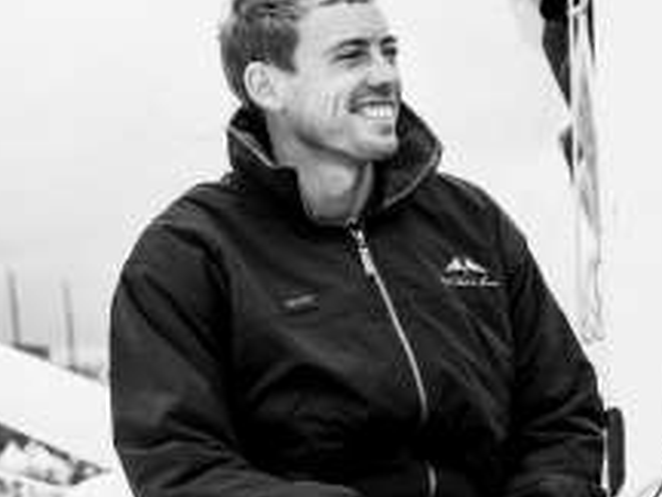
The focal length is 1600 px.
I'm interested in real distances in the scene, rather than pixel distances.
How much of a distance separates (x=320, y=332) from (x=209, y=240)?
0.21 m

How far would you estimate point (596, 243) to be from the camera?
12.6 ft

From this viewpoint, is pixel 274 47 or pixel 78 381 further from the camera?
pixel 78 381

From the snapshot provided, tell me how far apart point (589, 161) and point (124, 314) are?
1749mm

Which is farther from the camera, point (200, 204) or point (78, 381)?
point (78, 381)

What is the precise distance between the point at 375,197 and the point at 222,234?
25 cm

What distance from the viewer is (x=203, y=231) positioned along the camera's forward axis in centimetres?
238

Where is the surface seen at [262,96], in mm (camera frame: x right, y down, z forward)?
(-105, -235, 2530)

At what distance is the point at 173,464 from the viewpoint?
7.11 feet

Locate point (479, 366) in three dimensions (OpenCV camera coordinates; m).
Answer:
(0.22, 0.18, 2.41)

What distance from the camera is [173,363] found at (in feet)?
7.38

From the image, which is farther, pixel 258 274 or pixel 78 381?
pixel 78 381

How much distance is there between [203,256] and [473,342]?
1.39 ft

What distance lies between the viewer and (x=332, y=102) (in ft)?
8.01

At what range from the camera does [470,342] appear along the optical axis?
243cm

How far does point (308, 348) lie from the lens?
2.29 m

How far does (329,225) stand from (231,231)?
150 millimetres

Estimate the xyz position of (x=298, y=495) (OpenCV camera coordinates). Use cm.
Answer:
(-4, 32, 212)

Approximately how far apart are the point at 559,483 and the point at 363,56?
716 millimetres

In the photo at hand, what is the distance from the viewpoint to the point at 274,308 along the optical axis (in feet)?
7.66

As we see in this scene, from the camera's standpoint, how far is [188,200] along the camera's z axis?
96.6 inches
